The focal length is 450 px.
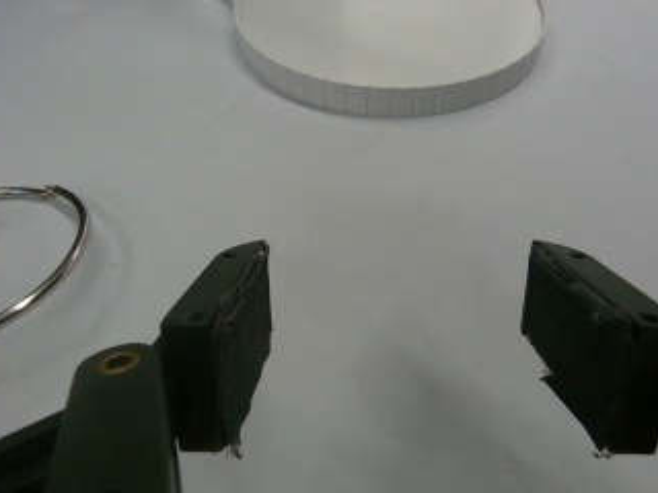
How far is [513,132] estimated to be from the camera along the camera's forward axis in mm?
197

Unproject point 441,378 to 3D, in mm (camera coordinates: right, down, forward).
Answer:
(34, 40, 134)

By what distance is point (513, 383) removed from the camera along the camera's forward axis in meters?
0.13

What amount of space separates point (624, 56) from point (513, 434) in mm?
217

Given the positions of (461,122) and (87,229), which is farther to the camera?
(461,122)

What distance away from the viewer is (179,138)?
8.02 inches

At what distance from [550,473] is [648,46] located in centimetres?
24.0

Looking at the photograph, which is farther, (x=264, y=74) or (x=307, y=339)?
(x=264, y=74)

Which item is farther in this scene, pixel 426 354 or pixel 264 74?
pixel 264 74

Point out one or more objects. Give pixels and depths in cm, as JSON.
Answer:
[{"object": "round flat disc", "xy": [391, 52], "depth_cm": 21.6}]

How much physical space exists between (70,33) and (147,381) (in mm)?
272

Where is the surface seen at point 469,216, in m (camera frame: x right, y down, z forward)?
(0.055, -0.012, 0.170)

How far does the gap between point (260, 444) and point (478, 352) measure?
0.232 ft

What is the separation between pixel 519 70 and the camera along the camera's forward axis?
0.21 metres

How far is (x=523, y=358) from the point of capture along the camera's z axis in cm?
13.6

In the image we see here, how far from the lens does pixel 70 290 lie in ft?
0.52

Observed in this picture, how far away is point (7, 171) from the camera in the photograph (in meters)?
0.20

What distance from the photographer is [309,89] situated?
0.21m
